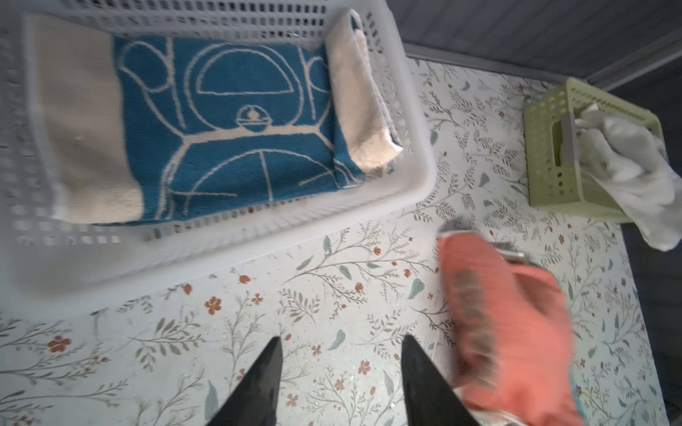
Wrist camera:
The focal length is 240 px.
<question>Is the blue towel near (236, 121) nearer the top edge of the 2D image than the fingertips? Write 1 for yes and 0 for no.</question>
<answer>1</answer>
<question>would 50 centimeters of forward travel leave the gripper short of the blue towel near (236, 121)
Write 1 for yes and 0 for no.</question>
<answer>0</answer>
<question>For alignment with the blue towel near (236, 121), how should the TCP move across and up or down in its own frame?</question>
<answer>left 115 millimeters; up 53 millimeters</answer>
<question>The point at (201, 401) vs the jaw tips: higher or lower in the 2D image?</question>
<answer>lower</answer>
